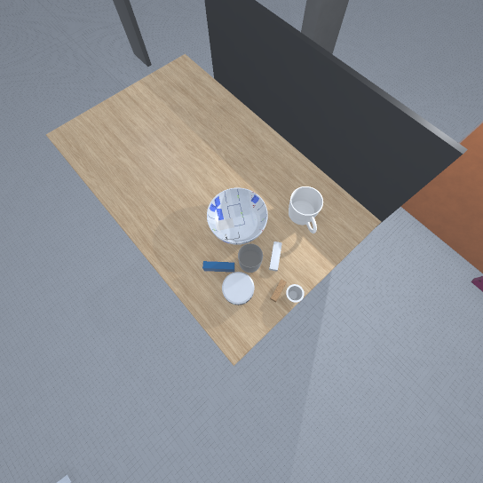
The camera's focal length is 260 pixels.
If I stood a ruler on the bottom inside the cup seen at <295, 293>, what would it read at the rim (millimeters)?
31

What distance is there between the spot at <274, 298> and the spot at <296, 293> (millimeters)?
64

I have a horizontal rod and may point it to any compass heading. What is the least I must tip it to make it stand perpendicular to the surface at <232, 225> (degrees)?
90

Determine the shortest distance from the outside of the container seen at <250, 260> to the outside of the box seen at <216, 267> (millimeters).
11

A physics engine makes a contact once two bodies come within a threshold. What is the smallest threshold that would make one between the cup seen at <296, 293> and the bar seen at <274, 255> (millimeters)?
57

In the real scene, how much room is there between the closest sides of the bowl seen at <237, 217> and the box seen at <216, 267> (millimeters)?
49

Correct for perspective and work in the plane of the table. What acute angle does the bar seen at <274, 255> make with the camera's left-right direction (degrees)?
78

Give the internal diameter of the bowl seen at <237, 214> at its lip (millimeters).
166

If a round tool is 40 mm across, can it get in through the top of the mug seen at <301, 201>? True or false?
true

